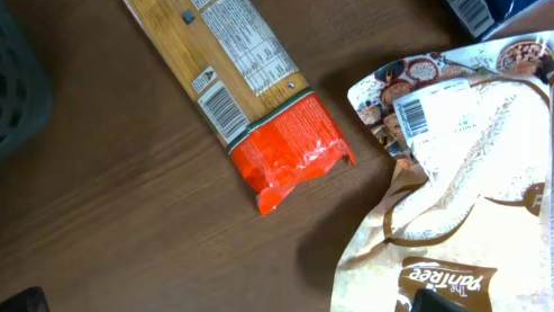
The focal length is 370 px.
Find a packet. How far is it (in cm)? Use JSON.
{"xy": [219, 47], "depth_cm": 28.6}
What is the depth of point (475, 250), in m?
0.259
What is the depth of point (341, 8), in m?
0.294
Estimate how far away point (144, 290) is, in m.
0.350
